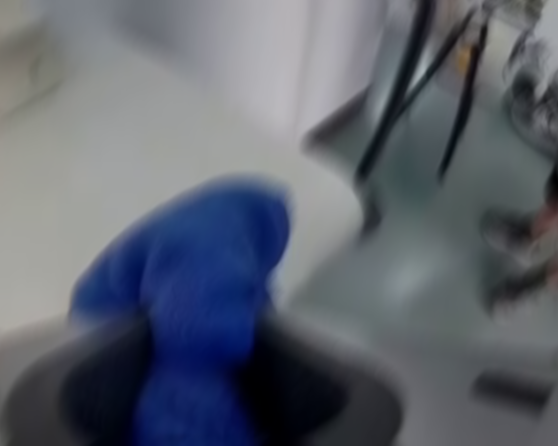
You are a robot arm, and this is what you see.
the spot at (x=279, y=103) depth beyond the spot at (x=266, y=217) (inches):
30.5
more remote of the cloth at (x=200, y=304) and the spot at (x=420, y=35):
spot at (x=420, y=35)
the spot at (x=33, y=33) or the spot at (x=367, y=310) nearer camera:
spot at (x=33, y=33)
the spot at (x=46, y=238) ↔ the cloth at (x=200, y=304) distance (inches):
5.8
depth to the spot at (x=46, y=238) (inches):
6.1
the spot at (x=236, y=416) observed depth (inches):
3.5
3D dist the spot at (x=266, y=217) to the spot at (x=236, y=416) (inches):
3.0
